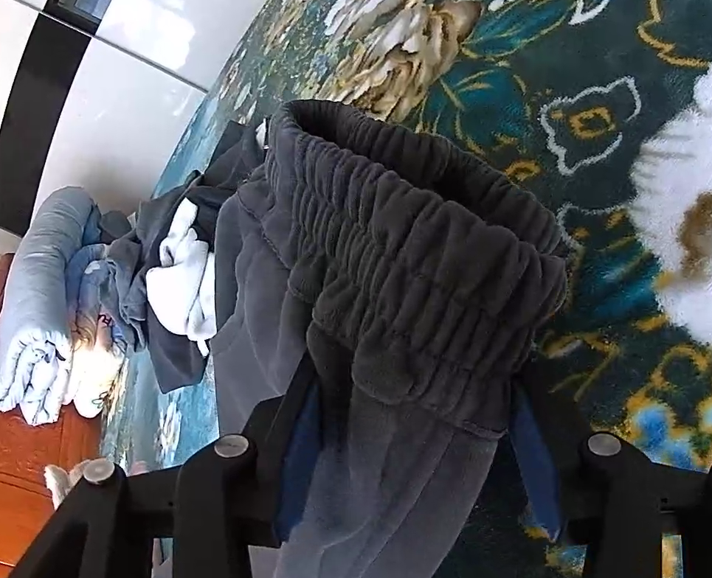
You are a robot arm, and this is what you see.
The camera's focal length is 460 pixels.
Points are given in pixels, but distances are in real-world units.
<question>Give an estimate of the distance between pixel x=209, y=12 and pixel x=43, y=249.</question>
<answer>approximately 108.6 cm</answer>
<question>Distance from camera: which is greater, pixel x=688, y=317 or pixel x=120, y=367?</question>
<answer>pixel x=120, y=367</answer>
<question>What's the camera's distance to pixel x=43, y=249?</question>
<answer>approximately 115.9 cm</answer>
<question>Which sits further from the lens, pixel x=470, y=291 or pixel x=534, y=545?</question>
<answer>pixel x=534, y=545</answer>
